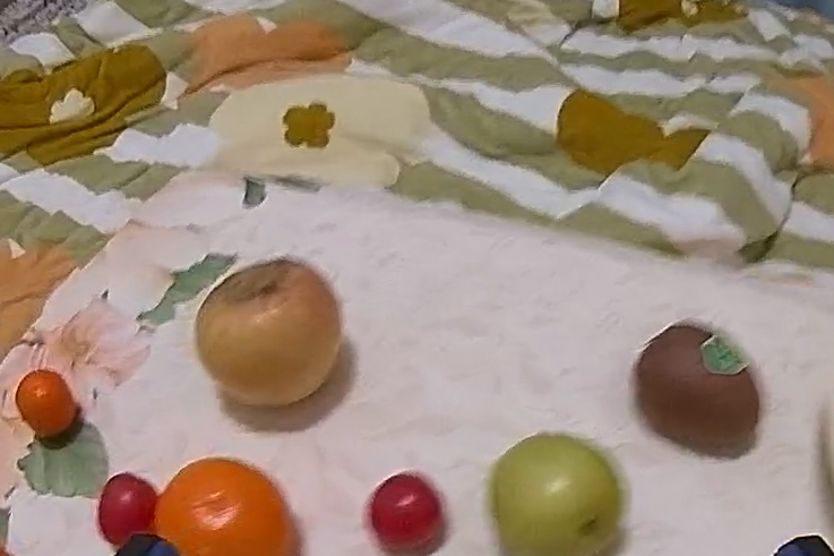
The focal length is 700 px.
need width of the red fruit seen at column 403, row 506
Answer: 3.2 cm
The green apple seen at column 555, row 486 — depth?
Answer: 25.5 cm
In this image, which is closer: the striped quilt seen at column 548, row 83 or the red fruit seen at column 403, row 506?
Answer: the red fruit
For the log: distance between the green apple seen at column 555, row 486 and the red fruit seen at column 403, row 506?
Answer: 6.3 cm
